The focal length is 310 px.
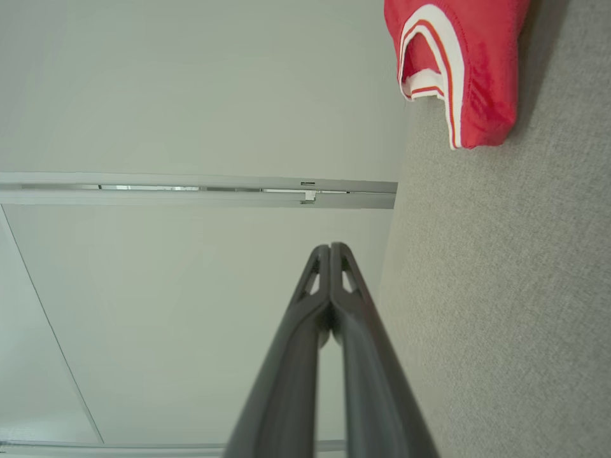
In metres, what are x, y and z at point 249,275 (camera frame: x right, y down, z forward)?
(-0.098, 0.081, 0.554)

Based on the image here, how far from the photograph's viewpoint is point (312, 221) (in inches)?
20.61

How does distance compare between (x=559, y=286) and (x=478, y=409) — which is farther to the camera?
(x=478, y=409)

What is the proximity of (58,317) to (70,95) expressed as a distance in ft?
1.282

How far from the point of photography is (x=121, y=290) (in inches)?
21.72

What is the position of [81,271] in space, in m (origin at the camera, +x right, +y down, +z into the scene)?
(-0.374, 0.072, 0.531)

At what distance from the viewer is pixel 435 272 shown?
26.5 centimetres

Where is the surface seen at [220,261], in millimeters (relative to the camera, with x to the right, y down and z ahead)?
(-143, 54, 538)

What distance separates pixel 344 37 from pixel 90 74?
0.363 m

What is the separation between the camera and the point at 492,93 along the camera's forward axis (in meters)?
0.161

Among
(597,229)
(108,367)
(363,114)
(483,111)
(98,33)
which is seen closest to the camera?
(597,229)

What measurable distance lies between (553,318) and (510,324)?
3.0cm

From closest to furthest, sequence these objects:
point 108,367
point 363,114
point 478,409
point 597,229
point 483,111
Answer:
point 597,229, point 483,111, point 478,409, point 363,114, point 108,367

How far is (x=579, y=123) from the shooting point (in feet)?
0.435

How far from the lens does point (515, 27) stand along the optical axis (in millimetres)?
143

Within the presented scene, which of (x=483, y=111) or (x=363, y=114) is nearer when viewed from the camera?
(x=483, y=111)

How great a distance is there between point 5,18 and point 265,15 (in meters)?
0.320

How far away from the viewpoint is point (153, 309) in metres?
0.573

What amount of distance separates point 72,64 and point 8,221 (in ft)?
0.886

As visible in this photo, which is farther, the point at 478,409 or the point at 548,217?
the point at 478,409

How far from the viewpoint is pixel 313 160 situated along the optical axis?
478 mm

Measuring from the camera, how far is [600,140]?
0.124m

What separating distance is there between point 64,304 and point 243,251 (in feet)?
1.091
